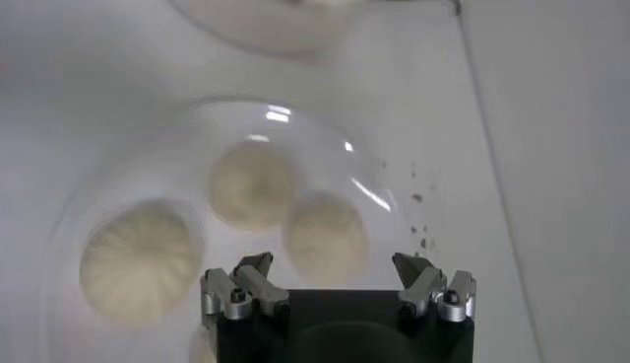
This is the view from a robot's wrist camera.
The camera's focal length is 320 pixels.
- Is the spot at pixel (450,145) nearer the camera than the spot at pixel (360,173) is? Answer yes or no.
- no
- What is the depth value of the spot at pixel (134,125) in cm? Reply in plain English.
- From where the picture was taken, the spot at pixel (134,125) is about 27.3 cm away.
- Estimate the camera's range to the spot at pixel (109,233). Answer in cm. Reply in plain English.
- The spot at pixel (109,233) is at a depth of 26.0 cm.
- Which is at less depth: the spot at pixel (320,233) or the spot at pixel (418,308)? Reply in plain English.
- Of the spot at pixel (320,233) and the spot at pixel (418,308), the shallower in depth is the spot at pixel (418,308).
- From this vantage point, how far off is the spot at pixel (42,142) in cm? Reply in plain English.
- In this image, the depth of the spot at pixel (42,142) is roughly 27.0 cm.
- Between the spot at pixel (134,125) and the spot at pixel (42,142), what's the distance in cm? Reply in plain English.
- The distance of the spot at pixel (134,125) from the spot at pixel (42,142) is about 7.7 cm.
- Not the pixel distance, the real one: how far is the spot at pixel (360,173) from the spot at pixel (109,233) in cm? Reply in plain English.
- The spot at pixel (360,173) and the spot at pixel (109,233) sit about 24.2 cm from each other.
